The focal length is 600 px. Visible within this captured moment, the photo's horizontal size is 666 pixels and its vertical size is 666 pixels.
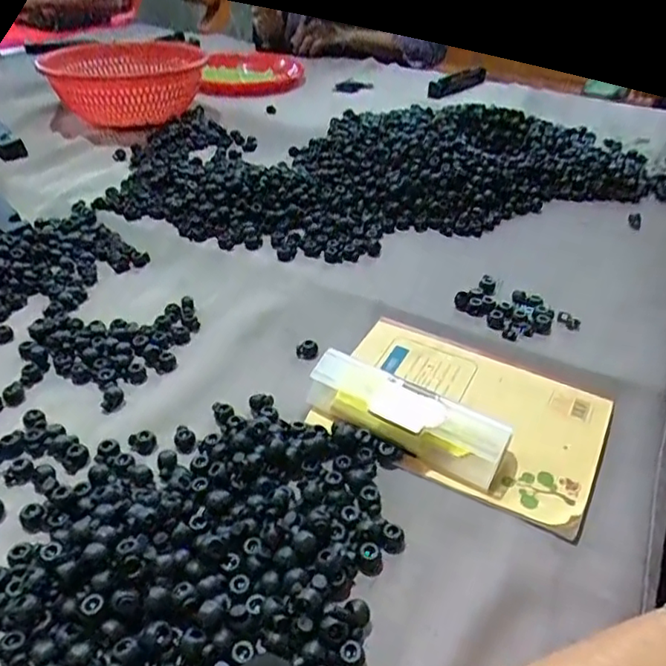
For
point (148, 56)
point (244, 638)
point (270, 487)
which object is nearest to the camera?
point (244, 638)

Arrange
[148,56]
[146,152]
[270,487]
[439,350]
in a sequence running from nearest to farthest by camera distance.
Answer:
[270,487]
[439,350]
[146,152]
[148,56]

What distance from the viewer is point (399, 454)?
1.446 ft

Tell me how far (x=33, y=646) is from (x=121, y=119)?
87.4 cm

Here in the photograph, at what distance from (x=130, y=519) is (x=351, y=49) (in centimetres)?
153.0

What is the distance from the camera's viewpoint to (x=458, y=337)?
548 millimetres

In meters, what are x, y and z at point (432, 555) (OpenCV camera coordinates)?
(0.064, 0.143, 0.382)

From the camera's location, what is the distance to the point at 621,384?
48.5 cm

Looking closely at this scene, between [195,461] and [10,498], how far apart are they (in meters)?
0.125

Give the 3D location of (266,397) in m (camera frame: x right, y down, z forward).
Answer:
(-0.054, 0.052, 0.481)

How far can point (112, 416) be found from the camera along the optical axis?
1.564ft

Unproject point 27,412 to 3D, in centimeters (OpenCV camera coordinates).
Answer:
(-23.8, 6.2, 46.5)

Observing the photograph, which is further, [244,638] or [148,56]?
[148,56]

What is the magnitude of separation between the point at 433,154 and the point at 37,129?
70.1cm

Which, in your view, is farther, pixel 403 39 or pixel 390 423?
pixel 403 39

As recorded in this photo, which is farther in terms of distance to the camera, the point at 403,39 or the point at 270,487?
the point at 403,39

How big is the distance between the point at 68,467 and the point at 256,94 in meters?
0.858

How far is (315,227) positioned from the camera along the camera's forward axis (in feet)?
2.232

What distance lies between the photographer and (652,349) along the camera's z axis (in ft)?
3.729

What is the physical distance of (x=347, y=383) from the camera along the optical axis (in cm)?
46.2

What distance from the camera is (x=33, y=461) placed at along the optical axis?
16.89 inches

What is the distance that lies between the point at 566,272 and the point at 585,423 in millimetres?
514

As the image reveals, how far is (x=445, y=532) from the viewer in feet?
1.313
